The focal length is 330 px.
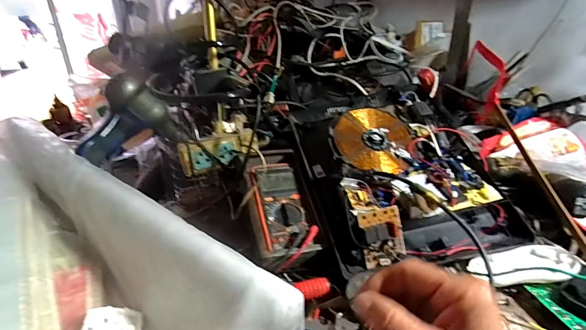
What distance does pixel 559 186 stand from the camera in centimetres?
47.5

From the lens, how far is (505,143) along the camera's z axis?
63.6 cm

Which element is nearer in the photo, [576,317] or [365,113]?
[576,317]

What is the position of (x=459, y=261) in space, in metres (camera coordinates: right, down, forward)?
(0.226, 0.131, 0.446)

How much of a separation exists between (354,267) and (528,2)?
2.418ft

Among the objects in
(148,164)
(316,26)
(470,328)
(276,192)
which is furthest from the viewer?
(148,164)

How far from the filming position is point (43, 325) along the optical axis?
0.314 metres

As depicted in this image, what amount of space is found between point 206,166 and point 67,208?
0.207 metres

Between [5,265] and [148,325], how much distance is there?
15.8 centimetres

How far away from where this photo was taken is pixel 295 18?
97.3cm

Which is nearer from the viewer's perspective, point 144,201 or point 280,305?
point 280,305

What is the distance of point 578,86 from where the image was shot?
74.0cm

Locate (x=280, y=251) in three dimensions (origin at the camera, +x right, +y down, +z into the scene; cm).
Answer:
(-1.7, 11.9, 45.1)

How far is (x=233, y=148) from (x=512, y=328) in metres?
0.458

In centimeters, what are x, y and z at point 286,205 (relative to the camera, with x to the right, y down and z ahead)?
(-1.0, 6.3, 51.7)

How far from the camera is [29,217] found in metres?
0.401

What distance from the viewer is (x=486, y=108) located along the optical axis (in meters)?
0.731

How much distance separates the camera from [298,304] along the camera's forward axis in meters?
0.305

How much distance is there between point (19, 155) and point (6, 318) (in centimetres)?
26.4

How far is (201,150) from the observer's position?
549 mm

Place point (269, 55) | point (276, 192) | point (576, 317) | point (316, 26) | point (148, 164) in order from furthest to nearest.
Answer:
1. point (148, 164)
2. point (316, 26)
3. point (269, 55)
4. point (276, 192)
5. point (576, 317)

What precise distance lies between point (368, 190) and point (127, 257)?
0.327m
